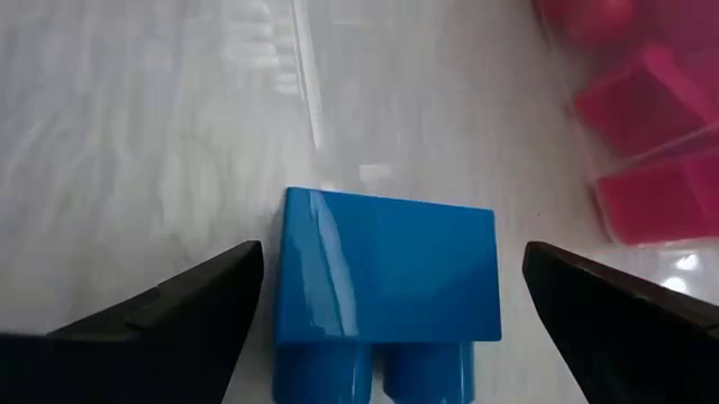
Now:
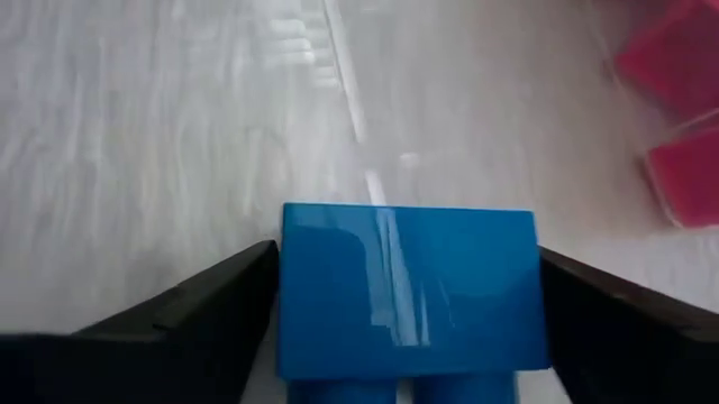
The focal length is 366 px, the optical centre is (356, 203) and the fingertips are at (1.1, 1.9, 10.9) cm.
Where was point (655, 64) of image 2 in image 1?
[605, 111]
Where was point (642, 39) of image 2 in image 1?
[595, 91]
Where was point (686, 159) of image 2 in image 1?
[625, 189]
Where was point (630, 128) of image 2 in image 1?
[584, 160]
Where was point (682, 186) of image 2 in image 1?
[621, 210]
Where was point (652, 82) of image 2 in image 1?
[602, 124]
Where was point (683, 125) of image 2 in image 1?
[627, 160]
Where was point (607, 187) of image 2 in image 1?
[563, 208]
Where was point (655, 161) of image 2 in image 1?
[602, 187]
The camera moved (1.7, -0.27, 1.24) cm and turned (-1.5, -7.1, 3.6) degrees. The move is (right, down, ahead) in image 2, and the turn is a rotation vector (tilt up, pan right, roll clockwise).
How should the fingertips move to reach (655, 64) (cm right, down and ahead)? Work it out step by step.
Same point in image 1: (605, 111)
Lens distortion: small
Without the rotation = (605, 111) rotated by (1.5, 7.1, -3.6) degrees = (673, 72)
Parallax in x = 673 − 655 = 18 px
Pixels from centre = 673 − 356 = 317 px
Depth = (focal length × move right − pixels from centre × move ahead) ÷ parallax = (366 × 1.7 − 317 × 1.24) ÷ 18 = (622.2 − 393.08) ÷ 18 = 229.12 ÷ 18 = 12.7 cm
Right of the camera = (x − centre x) × depth ÷ focal length = (655 − 356) × 12.7 ÷ 366 = 10.4 cm
Down from the camera = (y − centre y) × depth ÷ focal length = (64 − 203) × 12.7 ÷ 366 = -4.8 cm
Offset = (right, down, depth) − fingertips = (10.4, -4.8, 12.7) − (1.1, 1.9, 10.9) = (9.3, -6.7, 1.8) cm
Between the fingers? no
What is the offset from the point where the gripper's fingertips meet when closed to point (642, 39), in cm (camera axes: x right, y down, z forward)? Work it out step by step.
Same point in image 1: (595, 91)
Lens distortion: small
Without the rotation = (595, 91) rotated by (1.5, 7.1, -3.6) degrees = (660, 51)
Parallax in x = 660 − 642 = 18 px
Pixels from centre = 660 − 356 = 304 px
Depth = (focal length × move right − pixels from centre × move ahead) ÷ parallax = (366 × 1.7 − 304 × 1.24) ÷ 18 = (622.2 − 376.96) ÷ 18 = 245.24 ÷ 18 = 13.6 cm
Right of the camera ≈ 10.8 cm
Down from the camera ≈ -6.2 cm
Offset = (right, down, depth) − fingertips = (10.8, -6.2, 13.6) − (1.1, 1.9, 10.9) = (9.7, -8.1, 2.7) cm
Between the fingers? no
